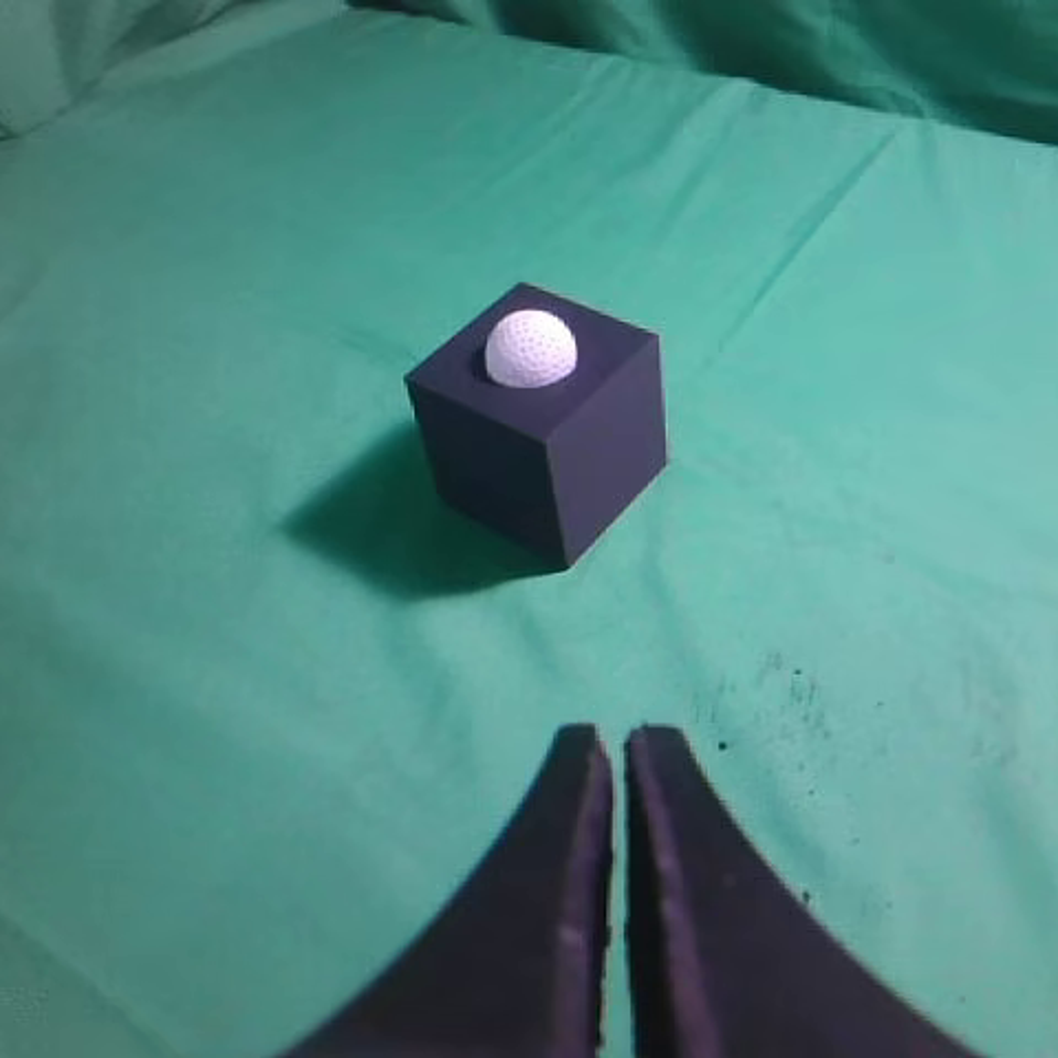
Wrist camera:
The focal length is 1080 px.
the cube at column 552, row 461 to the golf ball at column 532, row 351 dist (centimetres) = 5.0
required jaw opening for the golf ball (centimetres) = 3.9
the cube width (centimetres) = 12.2
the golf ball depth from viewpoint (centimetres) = 45.8
